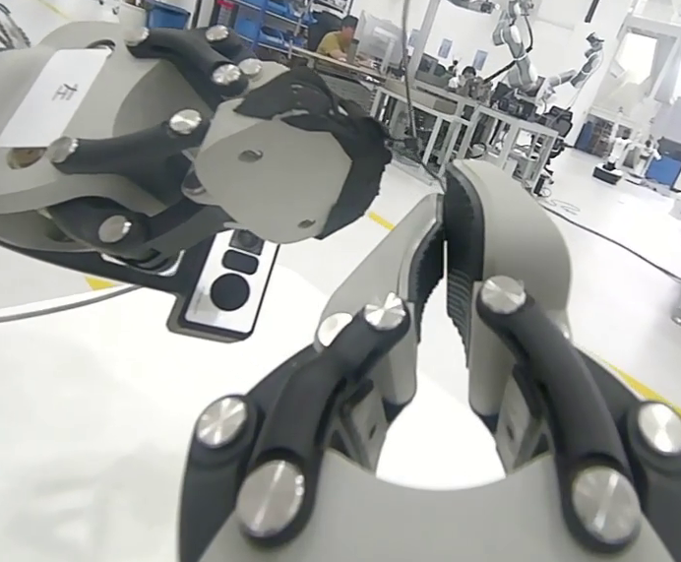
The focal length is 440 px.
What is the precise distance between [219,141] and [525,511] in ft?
0.323

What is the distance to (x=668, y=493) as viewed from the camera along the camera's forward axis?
0.059 metres

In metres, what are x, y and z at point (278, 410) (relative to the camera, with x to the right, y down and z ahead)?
(-0.008, 0.018, 0.073)

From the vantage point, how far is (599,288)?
2674 millimetres

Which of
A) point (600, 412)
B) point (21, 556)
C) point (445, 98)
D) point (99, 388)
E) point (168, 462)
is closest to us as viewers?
point (600, 412)

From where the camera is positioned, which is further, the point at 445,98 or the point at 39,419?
the point at 445,98

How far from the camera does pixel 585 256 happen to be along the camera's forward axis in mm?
3188

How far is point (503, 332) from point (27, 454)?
1.188ft

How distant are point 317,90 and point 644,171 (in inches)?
271.83

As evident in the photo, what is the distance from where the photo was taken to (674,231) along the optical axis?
435.5 cm

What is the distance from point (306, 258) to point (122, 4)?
4710mm

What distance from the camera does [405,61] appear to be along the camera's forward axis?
382.2 cm

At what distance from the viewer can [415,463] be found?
1.351 ft

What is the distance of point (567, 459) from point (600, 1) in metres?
6.712

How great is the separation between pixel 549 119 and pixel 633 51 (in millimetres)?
2657

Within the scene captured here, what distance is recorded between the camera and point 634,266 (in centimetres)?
329.0

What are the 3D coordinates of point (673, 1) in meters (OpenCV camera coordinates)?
(4.415, -3.694, 4.423)

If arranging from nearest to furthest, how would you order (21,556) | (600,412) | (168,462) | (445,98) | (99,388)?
1. (600,412)
2. (21,556)
3. (168,462)
4. (99,388)
5. (445,98)

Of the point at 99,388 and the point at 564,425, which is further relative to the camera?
the point at 99,388

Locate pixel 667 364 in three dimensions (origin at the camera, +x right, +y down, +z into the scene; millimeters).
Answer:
(1660, 439, 2039)

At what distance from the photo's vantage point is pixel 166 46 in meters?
0.141

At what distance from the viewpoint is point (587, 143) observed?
5543 mm

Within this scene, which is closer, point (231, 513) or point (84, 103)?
point (231, 513)
